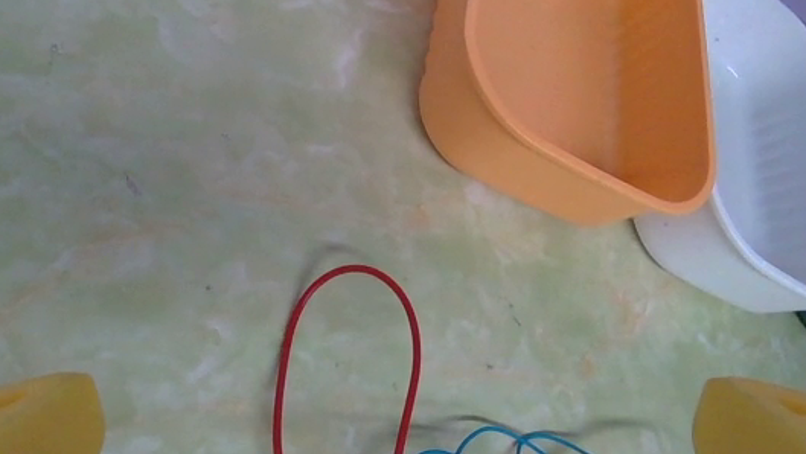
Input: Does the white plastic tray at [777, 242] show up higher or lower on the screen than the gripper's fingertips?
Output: higher
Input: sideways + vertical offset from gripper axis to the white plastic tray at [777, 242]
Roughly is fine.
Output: right 27cm and down 17cm
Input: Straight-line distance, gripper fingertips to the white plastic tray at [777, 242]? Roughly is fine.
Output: 43cm
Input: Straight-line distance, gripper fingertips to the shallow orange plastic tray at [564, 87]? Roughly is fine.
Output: 32cm
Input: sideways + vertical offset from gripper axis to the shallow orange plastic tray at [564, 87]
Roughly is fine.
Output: right 10cm and down 6cm
